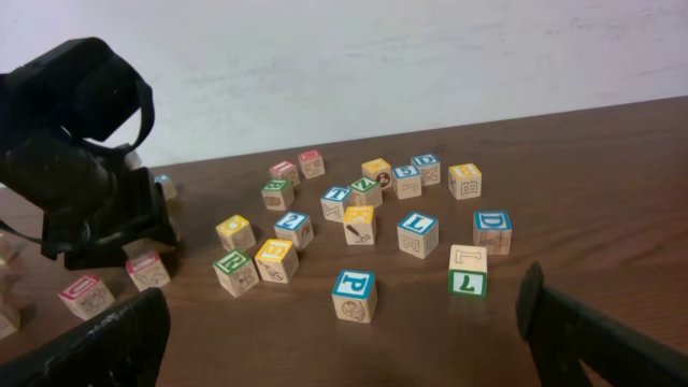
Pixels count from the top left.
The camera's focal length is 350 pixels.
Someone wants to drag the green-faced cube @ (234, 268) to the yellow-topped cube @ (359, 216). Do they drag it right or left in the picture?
right
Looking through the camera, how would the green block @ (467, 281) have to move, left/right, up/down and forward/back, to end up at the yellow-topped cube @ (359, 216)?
8.5 centimetres left / 4.8 centimetres up / 7.8 centimetres forward
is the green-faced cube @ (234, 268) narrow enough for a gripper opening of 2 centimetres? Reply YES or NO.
NO
